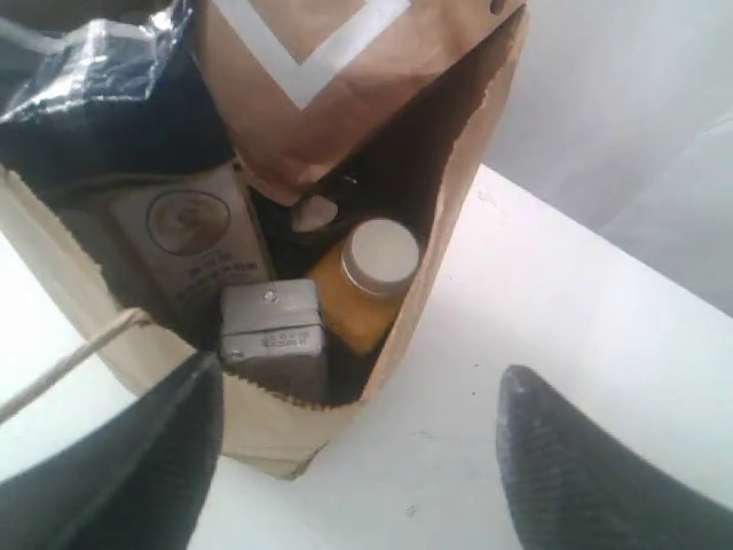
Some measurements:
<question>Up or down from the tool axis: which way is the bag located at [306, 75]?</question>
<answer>Up.</answer>
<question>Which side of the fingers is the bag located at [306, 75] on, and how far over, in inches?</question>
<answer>Left: 1 in.</answer>
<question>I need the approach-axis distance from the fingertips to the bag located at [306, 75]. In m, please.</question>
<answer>Around 0.16 m.</answer>
